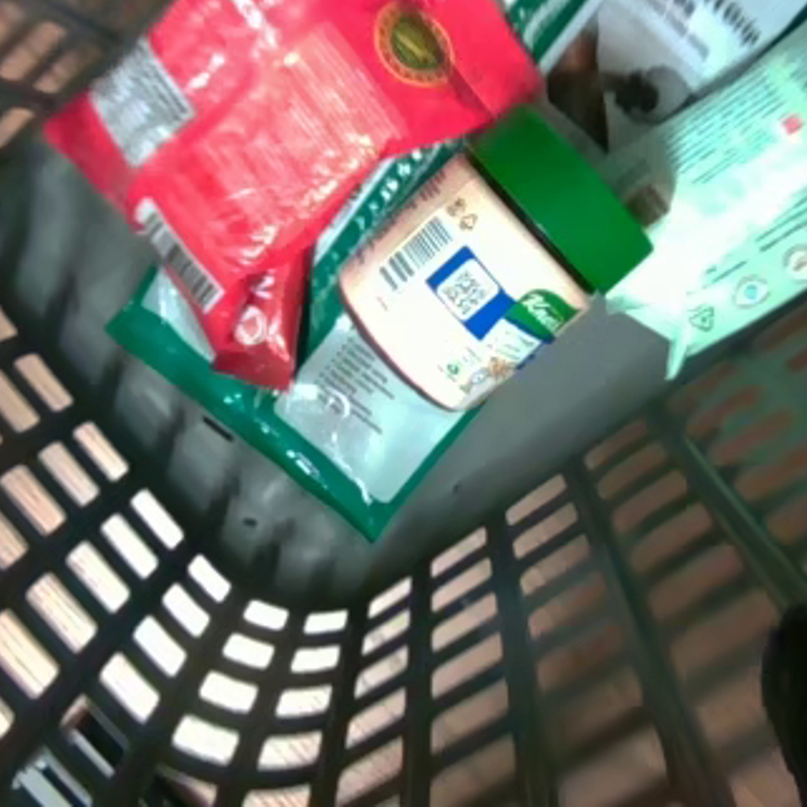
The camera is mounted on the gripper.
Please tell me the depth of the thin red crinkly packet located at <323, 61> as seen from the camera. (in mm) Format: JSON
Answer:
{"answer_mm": 262}
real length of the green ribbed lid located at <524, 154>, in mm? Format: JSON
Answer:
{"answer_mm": 58}
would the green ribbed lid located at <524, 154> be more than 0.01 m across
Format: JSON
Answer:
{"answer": true}
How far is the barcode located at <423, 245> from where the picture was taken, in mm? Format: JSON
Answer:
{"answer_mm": 247}
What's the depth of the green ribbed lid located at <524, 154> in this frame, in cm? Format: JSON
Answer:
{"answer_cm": 23.7}
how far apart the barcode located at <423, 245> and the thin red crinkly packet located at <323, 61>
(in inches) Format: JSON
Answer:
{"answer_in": 2.8}
